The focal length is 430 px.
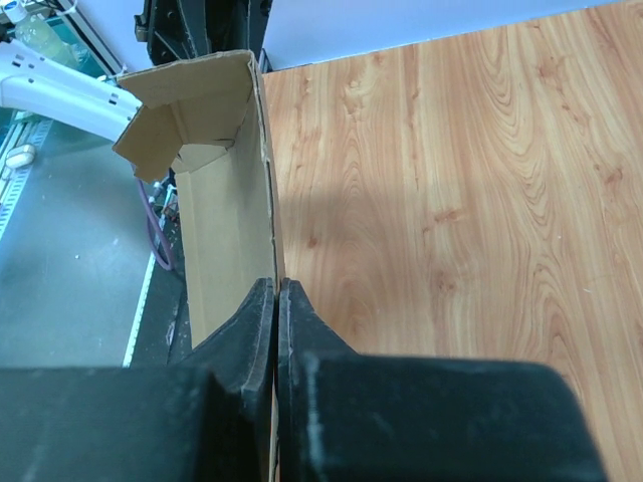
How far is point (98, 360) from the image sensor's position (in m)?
0.553

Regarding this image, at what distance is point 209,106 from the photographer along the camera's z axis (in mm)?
163

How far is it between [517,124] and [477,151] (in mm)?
63

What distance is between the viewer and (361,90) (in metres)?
0.677

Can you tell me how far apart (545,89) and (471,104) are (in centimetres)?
9.0

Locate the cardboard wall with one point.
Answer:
[226,221]

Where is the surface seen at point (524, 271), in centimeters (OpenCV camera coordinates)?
(21.9, 3.3, 49.1)

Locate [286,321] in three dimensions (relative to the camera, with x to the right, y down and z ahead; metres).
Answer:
(-0.008, 0.019, 0.102)

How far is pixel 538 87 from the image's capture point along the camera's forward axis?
60.1cm

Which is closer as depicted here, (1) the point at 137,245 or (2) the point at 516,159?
(2) the point at 516,159

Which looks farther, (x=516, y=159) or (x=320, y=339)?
(x=516, y=159)

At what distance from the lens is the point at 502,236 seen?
515mm

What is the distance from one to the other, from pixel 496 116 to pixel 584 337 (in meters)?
0.299

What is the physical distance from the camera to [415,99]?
642 millimetres

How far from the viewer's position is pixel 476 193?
1.800ft

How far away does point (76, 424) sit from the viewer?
3.0 centimetres

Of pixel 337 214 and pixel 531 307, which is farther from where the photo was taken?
pixel 337 214

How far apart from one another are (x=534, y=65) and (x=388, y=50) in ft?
0.703
